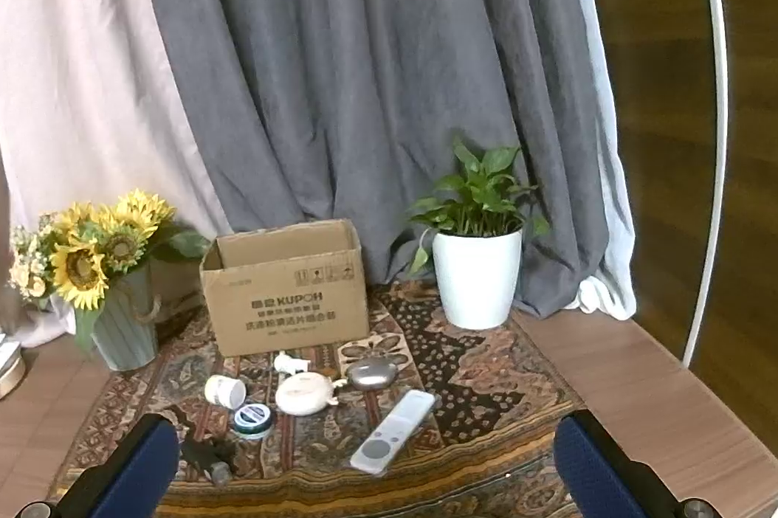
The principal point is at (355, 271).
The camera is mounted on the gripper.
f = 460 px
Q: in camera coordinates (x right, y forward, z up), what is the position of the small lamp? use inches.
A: (-24.3, 23.4, -6.7)
